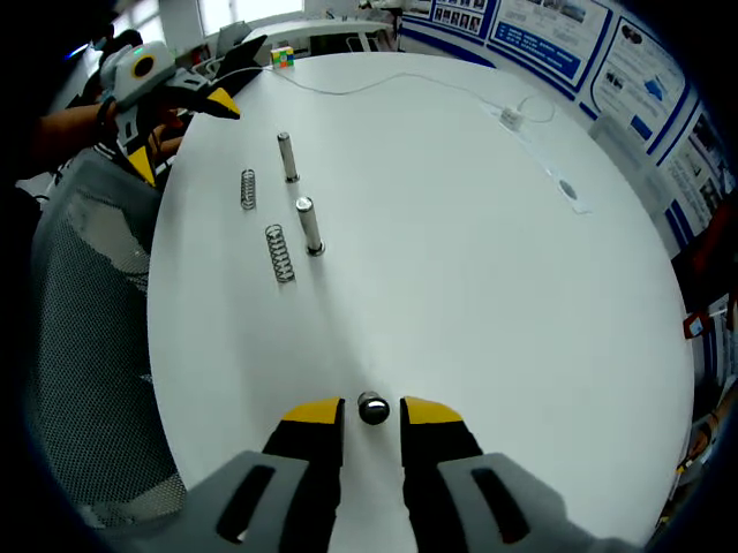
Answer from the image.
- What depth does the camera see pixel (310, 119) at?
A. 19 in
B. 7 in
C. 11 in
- C
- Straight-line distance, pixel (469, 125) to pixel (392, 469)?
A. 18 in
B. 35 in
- A
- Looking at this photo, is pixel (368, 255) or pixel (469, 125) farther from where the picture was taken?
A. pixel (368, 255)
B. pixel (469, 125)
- B
